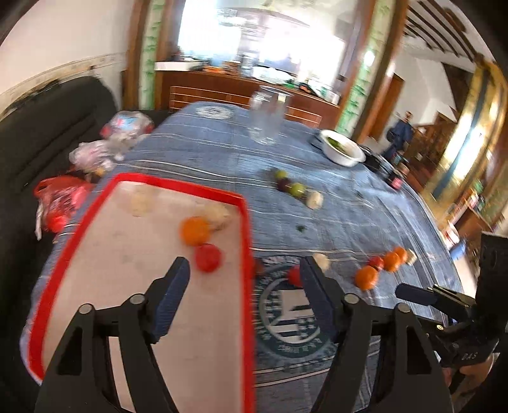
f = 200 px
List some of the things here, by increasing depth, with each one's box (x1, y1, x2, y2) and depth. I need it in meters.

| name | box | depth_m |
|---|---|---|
| red tomato | [195, 243, 222, 273] | 0.199 |
| white tray with red rim | [28, 173, 254, 413] | 0.208 |
| orange fruit | [180, 217, 211, 246] | 0.216 |
| red tomato | [286, 265, 303, 288] | 0.219 |
| orange fruit | [355, 266, 379, 291] | 0.222 |
| red tomato | [367, 256, 384, 271] | 0.248 |
| orange fruit | [384, 252, 402, 272] | 0.254 |
| orange fruit | [393, 246, 408, 264] | 0.269 |
| green fruit | [289, 183, 306, 199] | 0.350 |
| green fruit | [275, 170, 288, 181] | 0.372 |
| clear glass pitcher | [249, 86, 292, 145] | 0.431 |
| white bowl | [319, 130, 366, 167] | 0.523 |
| clear plastic bag | [69, 140, 117, 176] | 0.599 |
| clear plastic bag | [100, 111, 154, 161] | 0.767 |

